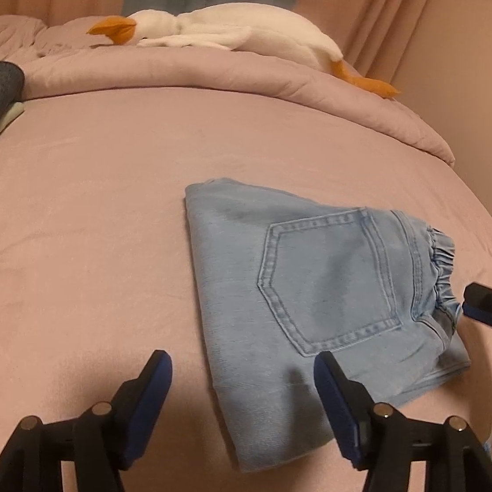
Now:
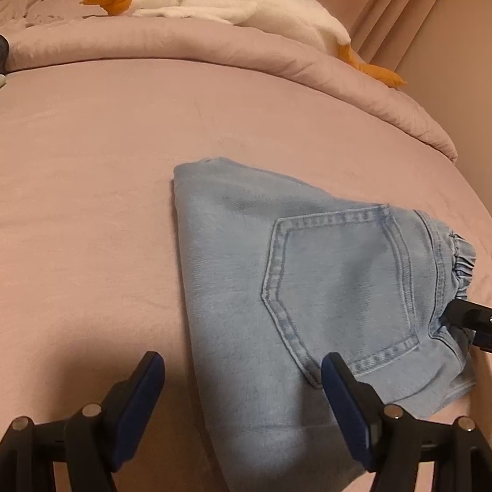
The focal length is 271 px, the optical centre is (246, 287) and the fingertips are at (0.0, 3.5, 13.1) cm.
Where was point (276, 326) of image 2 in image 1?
[270, 307]
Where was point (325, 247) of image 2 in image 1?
[311, 245]
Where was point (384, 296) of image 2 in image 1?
[364, 283]
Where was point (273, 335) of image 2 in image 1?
[267, 314]
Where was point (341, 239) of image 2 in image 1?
[325, 238]
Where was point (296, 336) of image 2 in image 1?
[287, 316]
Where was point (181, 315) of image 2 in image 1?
[194, 302]
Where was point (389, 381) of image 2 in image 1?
[371, 354]
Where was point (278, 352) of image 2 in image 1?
[271, 327]
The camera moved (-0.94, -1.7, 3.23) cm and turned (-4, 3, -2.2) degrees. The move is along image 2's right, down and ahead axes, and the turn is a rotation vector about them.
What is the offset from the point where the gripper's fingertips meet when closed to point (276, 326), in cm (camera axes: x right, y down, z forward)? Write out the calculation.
In image 1: (270, 307)
Lens distortion: small
With the camera's turn undone = (270, 307) rotated by (4, -3, 2.2) degrees = (255, 289)
Shift in y = 289 - 326 = -37 px
Pixels from centre = 289 - 287 = 2 px
Depth = (focal length × move down - pixels from centre × move ahead) / shift = (271 × (-1.7) - 2 × 3.23) / (-37) = (-460.7 - 6.46) / (-37) = -467.16 / (-37) = 12.6 cm
Right of the camera = (x - centre x) × depth / focal length = (276 - 246) × 12.6 / 271 = 1.4 cm
Down from the camera = (y - centre y) × depth / focal length = (326 - 287) × 12.6 / 271 = 1.8 cm
Offset = (right, down, depth) - fingertips = (1.4, 1.8, 12.6) - (0.0, 3.5, 13.1) = (1.4, -1.7, -0.5) cm
Between the fingers? maybe
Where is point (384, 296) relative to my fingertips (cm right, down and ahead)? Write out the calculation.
In image 1: (364, 283)
Lens distortion: too large to triangulate
Estimated depth ≈ 14.3 cm
Right of the camera ≈ 8.0 cm
Down from the camera ≈ 0.5 cm
Offset = (right, down, depth) - fingertips = (8.0, 0.5, 14.3) - (0.0, 3.5, 13.1) = (8.0, -3.0, 1.2) cm
Between the fingers? no
